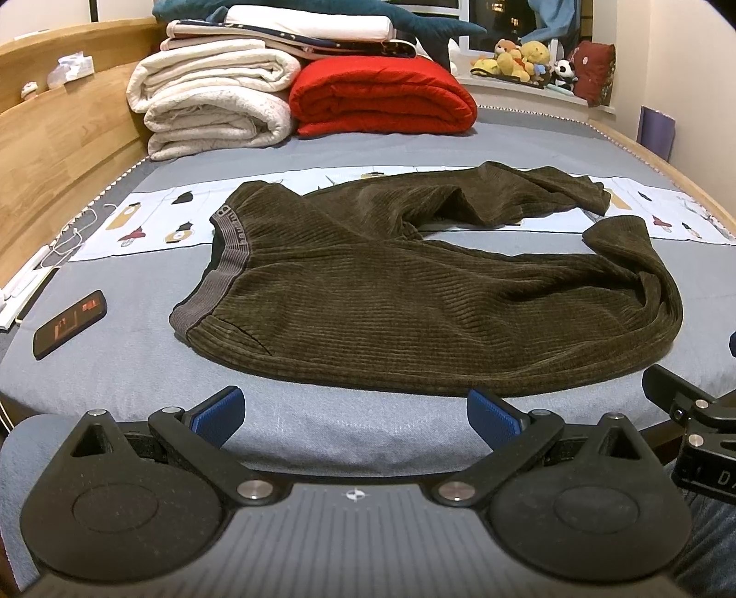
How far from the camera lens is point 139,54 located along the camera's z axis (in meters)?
0.813

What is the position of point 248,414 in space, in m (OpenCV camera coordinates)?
(-0.105, 0.102, 0.308)

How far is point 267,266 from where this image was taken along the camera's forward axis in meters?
0.456

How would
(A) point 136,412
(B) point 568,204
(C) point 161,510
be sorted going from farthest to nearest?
(B) point 568,204 → (A) point 136,412 → (C) point 161,510

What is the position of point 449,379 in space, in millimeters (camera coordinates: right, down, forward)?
(89, 69, 320)

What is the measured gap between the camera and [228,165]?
841 millimetres

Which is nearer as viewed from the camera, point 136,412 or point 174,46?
point 136,412

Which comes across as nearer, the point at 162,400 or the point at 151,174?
the point at 162,400

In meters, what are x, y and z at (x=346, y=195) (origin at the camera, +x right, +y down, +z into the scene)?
(-0.021, -0.211, 0.622)

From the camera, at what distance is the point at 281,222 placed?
20.09 inches

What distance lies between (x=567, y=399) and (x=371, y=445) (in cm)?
20.4

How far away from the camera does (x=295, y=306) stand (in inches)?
16.14

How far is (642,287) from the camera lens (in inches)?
14.72

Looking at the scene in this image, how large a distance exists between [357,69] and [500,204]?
60.9 cm

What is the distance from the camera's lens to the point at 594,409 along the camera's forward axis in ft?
0.917

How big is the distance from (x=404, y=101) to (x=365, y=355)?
2.825 ft

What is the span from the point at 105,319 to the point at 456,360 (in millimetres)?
496

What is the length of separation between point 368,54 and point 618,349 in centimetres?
105.6

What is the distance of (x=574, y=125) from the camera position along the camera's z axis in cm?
121.4

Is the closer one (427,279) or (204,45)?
(427,279)

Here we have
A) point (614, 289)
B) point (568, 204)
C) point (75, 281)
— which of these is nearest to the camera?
point (614, 289)

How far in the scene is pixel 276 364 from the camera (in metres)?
0.337

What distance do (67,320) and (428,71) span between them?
3.552ft
